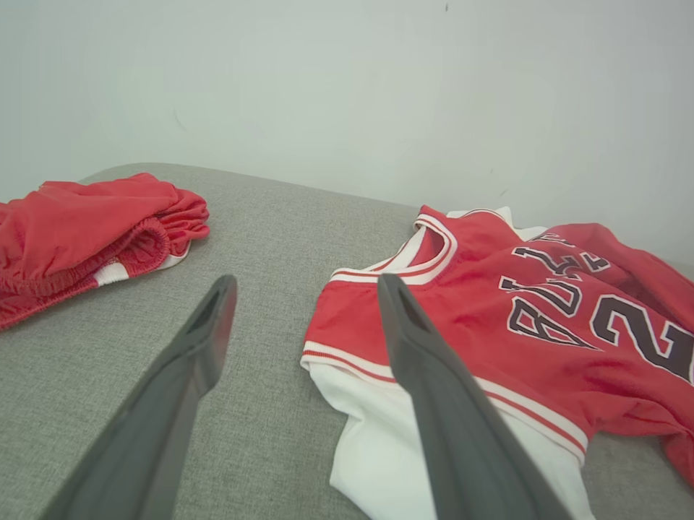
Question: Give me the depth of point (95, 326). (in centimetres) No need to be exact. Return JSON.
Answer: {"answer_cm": 21}

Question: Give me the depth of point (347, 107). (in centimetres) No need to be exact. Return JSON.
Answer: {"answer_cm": 59}

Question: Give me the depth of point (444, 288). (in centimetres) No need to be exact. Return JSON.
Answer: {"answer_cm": 30}

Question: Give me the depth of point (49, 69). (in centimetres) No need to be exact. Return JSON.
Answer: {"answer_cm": 55}

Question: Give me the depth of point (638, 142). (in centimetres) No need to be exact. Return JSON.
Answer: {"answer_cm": 62}

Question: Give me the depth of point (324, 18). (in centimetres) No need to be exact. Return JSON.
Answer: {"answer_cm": 54}

